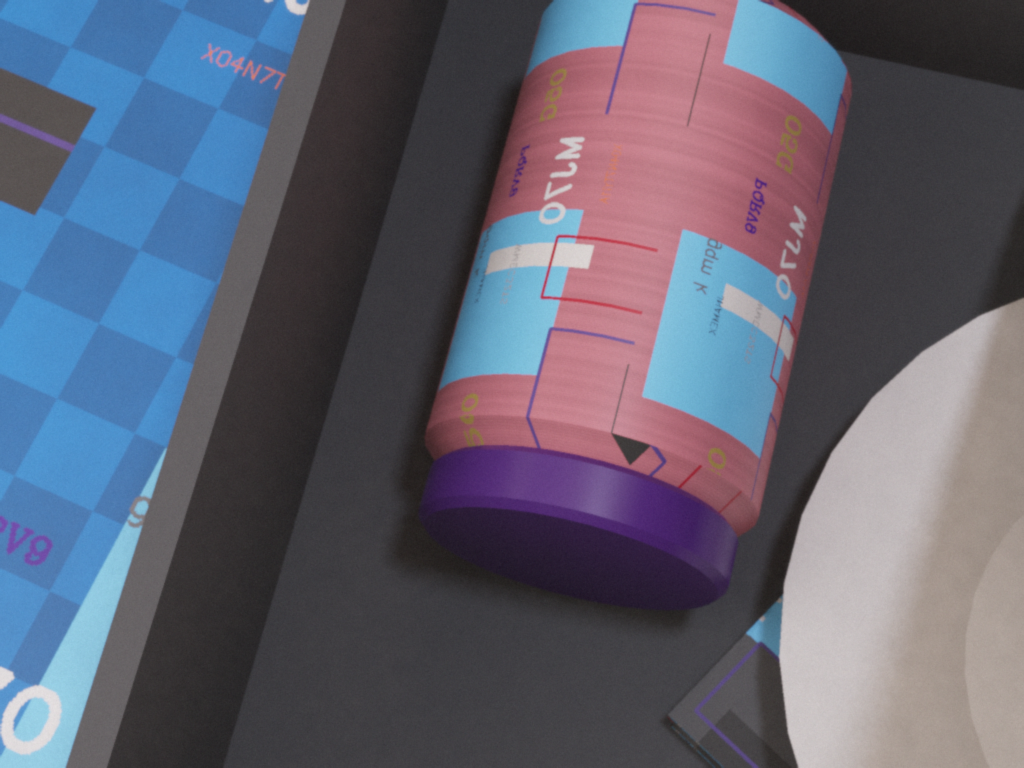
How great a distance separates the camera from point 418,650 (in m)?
0.528

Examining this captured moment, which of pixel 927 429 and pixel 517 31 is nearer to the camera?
pixel 927 429

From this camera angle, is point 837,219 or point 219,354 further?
point 837,219

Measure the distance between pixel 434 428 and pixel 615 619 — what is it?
0.077m

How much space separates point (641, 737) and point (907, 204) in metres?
0.161

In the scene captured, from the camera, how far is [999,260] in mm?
561

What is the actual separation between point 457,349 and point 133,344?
0.110 metres

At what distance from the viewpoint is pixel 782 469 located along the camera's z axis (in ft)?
1.780

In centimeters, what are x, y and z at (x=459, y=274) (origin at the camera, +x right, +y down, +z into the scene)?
(-1.4, -2.9, 56.1)

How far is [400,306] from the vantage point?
55.9 cm

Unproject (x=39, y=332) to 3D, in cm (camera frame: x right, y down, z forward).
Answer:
(-12.5, -1.4, 56.1)

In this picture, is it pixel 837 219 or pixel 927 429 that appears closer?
pixel 927 429

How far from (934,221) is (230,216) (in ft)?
0.620

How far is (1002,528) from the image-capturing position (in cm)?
51.9

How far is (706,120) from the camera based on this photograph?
0.487 meters

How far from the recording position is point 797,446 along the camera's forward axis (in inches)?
21.43

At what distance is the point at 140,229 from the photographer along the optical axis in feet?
1.871
